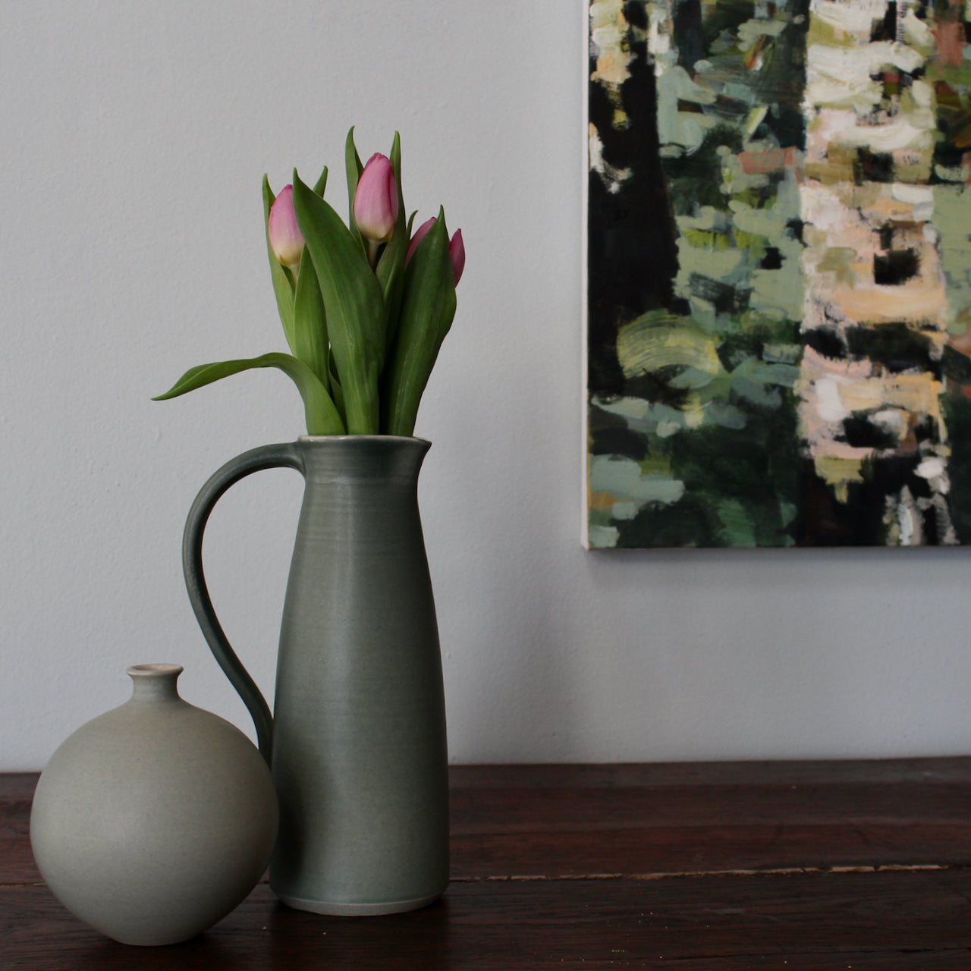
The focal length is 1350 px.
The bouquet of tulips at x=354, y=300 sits 0.76 m from the camera.
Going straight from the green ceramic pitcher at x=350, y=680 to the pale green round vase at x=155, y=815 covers 0.13 m.
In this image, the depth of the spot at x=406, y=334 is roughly 0.79 m.
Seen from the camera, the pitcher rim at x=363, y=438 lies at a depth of 0.76 m.
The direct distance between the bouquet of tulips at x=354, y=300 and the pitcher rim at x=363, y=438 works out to 0.08 m.
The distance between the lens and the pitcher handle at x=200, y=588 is 0.78 m.
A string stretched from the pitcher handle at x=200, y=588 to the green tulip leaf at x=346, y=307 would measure 0.18 m.
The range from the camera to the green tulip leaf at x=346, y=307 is 0.76 m.
